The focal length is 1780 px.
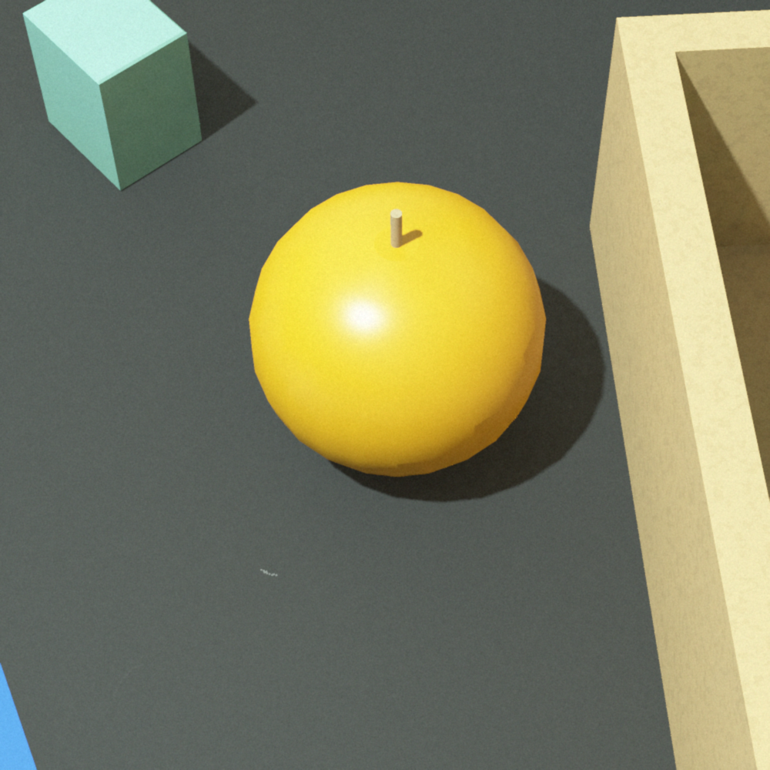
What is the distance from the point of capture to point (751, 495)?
1.109 feet

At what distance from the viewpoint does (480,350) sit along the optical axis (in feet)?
1.268

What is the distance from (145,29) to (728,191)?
15.4 cm

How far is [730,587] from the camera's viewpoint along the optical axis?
327 mm

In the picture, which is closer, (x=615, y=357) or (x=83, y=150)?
(x=615, y=357)

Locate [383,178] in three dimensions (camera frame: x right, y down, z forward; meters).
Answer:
(-0.001, -0.056, 0.483)

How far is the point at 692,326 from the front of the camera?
36.1 centimetres

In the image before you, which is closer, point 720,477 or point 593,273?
point 720,477

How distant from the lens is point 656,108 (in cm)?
39.5

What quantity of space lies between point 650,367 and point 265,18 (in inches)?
7.42

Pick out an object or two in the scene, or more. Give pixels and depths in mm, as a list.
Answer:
- block (115, 82): 452 mm

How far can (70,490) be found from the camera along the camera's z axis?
428 mm

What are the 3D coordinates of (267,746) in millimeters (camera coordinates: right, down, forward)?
(-26, 79, 390)

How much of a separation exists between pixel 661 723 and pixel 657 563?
35mm

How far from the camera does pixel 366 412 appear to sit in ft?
1.270

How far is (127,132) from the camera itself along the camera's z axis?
0.468 m

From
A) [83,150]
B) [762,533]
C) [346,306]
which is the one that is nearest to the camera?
[762,533]

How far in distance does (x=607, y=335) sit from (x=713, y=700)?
13.3cm
